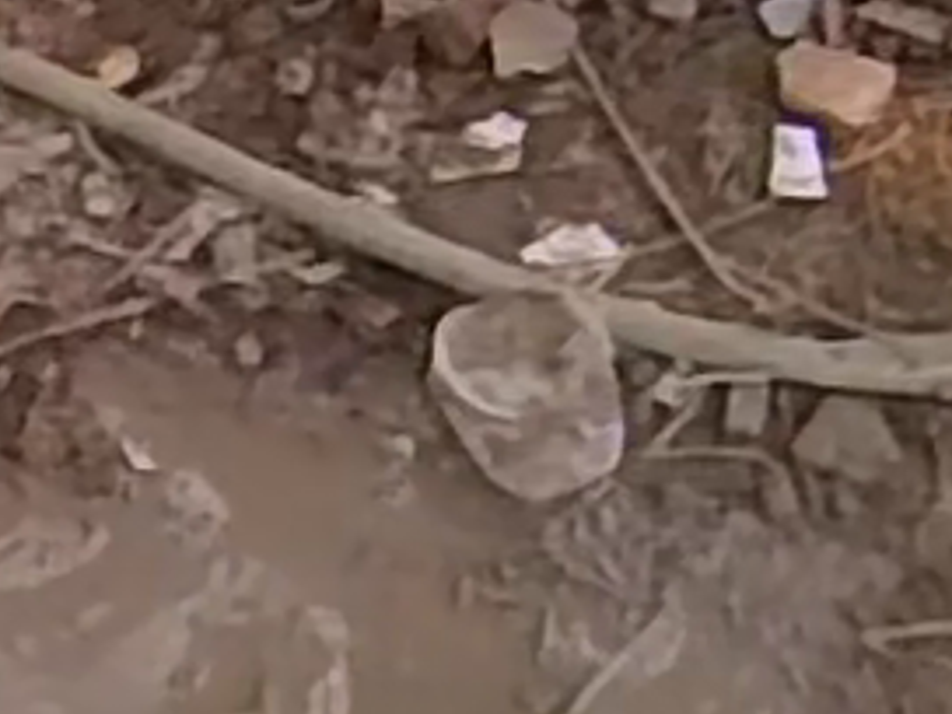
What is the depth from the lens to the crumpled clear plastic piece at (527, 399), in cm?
100.4
